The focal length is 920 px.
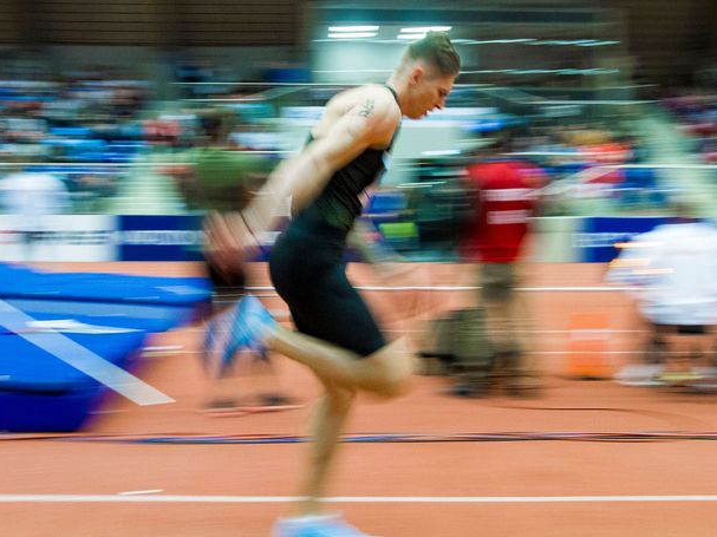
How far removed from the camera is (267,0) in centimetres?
2048

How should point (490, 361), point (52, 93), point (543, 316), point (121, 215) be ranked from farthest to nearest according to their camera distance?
point (52, 93)
point (121, 215)
point (543, 316)
point (490, 361)

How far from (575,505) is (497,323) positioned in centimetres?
237

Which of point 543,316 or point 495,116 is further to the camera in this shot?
point 495,116

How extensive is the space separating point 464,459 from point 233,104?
531 inches

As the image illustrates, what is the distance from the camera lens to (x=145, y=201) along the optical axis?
12.8 m

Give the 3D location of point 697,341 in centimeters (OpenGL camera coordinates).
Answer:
(250, -54, -682)

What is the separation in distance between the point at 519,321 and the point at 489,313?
225 mm

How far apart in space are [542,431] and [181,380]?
2584 millimetres

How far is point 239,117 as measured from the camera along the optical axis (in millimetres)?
15997

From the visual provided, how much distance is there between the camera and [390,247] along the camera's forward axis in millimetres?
11141

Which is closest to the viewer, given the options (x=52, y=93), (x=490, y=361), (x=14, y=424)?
(x=14, y=424)

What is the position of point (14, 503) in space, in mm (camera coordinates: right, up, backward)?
(-1547, -1058, -4107)

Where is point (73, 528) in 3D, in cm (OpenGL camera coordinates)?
(-119, -109, -381)

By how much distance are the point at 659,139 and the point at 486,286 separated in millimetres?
12482

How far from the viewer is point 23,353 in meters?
5.42

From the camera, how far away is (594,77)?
1827 centimetres

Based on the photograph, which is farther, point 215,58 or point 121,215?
point 215,58

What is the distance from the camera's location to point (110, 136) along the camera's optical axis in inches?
692

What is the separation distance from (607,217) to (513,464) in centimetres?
826

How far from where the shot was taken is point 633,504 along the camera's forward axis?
13.6 feet

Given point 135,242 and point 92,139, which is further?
point 92,139

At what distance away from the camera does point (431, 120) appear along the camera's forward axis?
53.1ft
